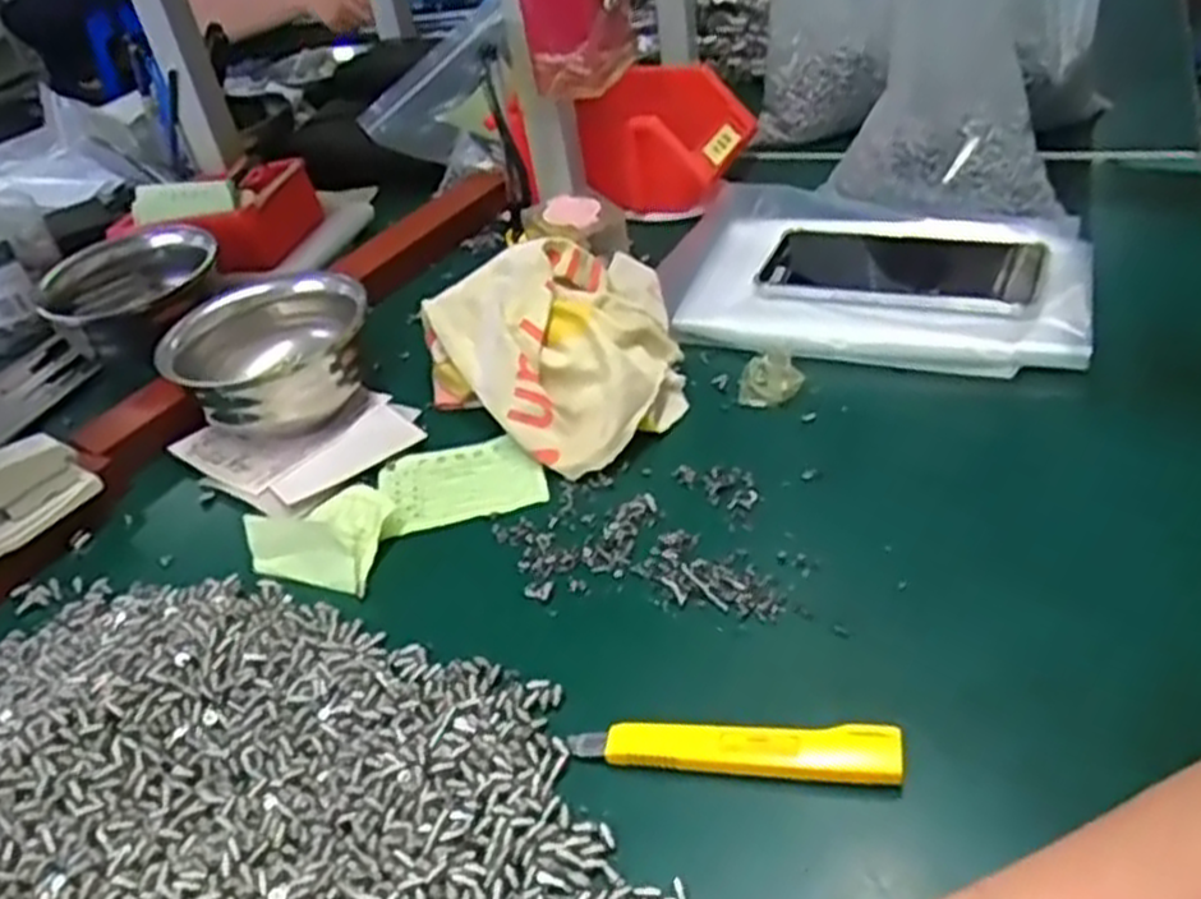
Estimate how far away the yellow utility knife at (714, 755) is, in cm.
38.4
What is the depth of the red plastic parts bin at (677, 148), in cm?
77.2
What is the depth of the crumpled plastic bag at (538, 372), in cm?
57.8
